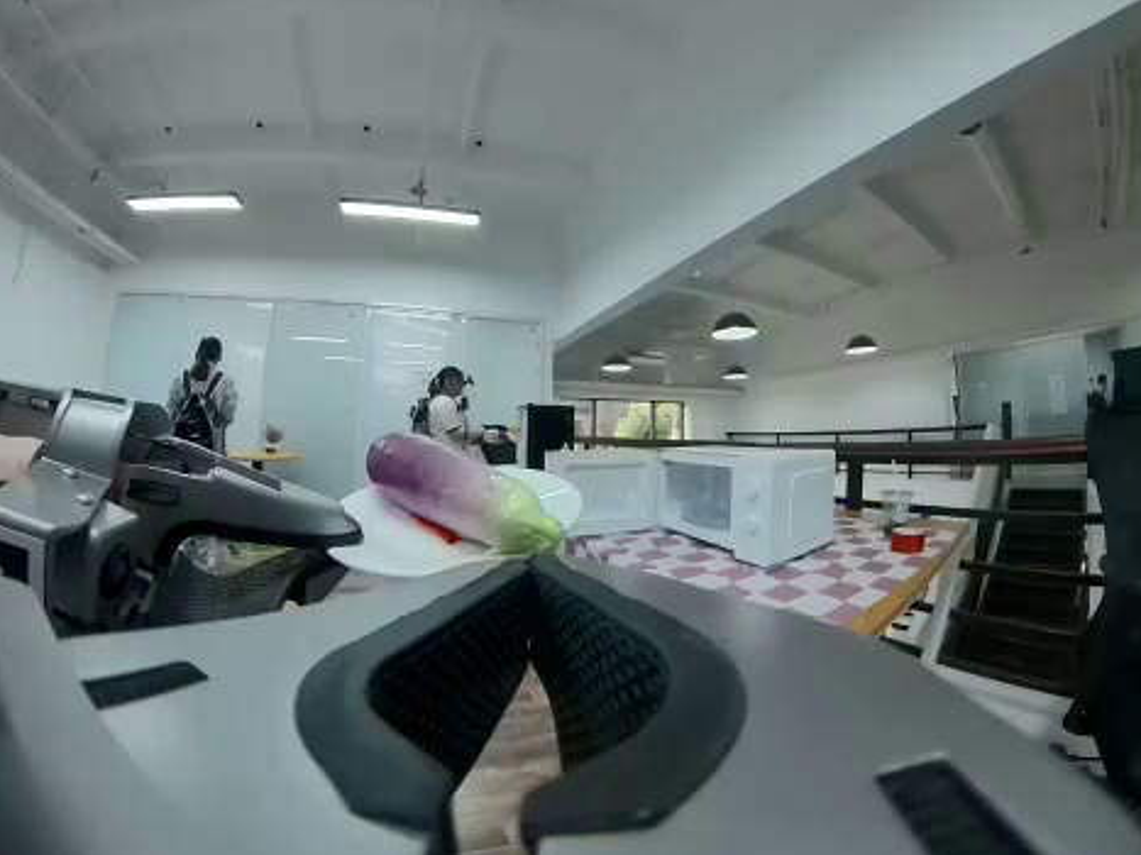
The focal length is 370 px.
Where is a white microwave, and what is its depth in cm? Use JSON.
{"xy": [751, 499], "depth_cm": 73.7}
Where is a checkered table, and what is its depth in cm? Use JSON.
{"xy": [807, 582], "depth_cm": 57.4}
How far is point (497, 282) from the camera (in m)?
4.32
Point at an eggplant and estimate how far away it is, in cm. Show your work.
Pixel: (438, 482)
Edge pixels: (448, 531), (482, 463)
Apparent span = sqrt((482 - 448)^2 + (531 - 463)^2) = 76 px
Physical span ≈ 3.9 cm
Depth = focal length * physical span / apparent span = 370 * 3.9 / 76 = 19.0 cm
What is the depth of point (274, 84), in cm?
229.2
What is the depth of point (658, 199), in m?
2.55
